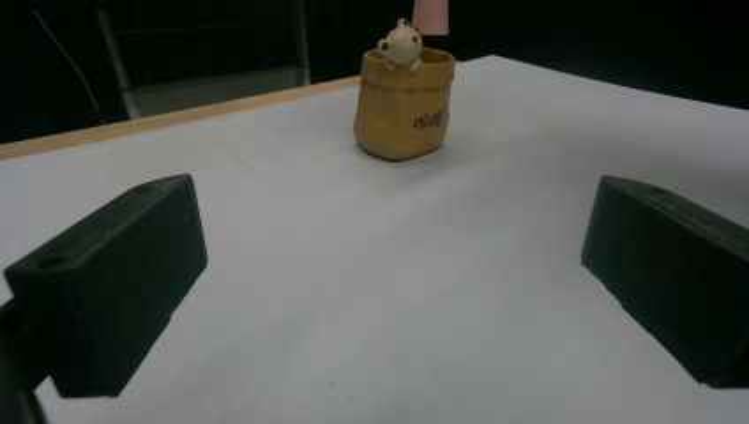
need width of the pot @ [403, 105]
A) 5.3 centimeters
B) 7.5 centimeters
B) 7.5 centimeters
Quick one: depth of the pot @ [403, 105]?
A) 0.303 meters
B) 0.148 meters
A) 0.303 meters
